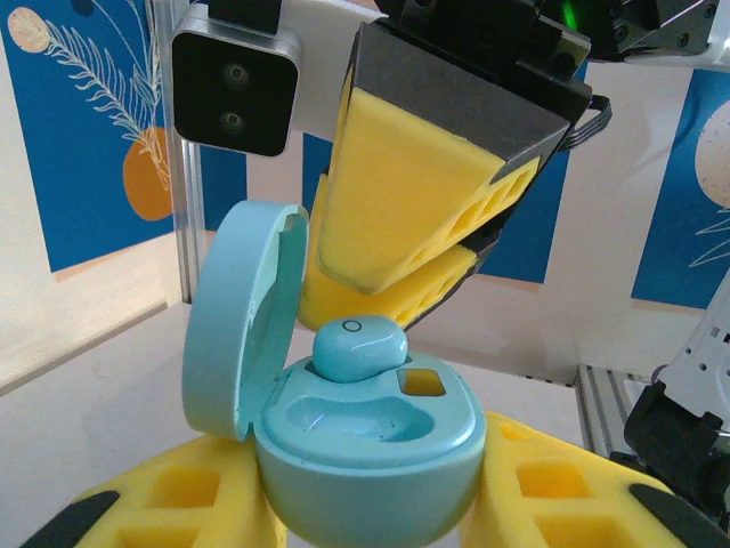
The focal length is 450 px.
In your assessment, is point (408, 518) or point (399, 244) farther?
point (399, 244)

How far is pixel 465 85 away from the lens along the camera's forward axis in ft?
0.355

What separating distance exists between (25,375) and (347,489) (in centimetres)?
73.3

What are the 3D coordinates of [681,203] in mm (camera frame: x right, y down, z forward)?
(430, -92, 605)

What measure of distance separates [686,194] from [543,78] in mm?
617

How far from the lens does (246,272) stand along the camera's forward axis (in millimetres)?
68

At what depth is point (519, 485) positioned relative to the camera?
72 millimetres

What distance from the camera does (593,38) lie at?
0.634 ft

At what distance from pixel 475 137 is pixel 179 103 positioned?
0.356 feet

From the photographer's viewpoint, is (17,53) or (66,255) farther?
(66,255)

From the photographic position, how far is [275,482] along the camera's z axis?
2.71 inches

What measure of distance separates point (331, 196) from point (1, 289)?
0.665m

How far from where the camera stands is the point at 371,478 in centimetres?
6.2

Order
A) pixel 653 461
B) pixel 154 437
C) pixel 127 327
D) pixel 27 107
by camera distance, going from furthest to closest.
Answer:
pixel 127 327
pixel 27 107
pixel 154 437
pixel 653 461

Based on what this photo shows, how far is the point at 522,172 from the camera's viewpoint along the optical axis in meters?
0.109

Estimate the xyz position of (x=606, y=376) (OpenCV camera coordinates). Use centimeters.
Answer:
(37.3, 16.2, 69.1)

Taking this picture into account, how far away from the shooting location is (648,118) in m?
0.589

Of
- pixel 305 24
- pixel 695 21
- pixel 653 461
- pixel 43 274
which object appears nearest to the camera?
pixel 305 24

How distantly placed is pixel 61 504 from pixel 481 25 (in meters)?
0.528

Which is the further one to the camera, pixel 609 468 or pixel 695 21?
pixel 695 21

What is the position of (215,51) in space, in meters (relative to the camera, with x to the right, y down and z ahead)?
(-0.048, -0.069, 0.140)

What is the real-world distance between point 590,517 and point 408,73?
0.092 metres

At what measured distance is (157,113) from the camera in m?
0.772
